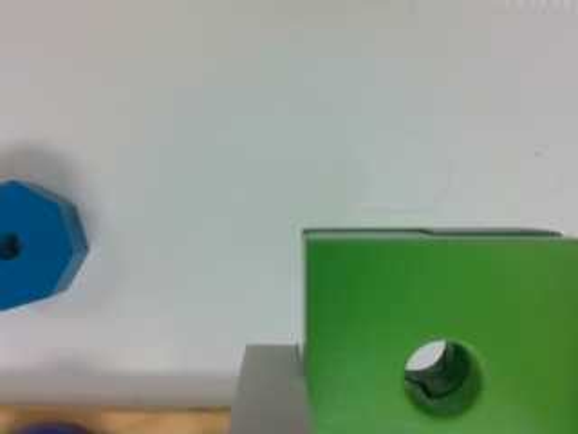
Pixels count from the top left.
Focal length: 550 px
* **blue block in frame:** yes
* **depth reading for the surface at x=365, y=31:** 34.9 cm
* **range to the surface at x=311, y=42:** 34.8 cm
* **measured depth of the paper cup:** not in frame
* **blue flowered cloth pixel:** blue flowered cloth not visible
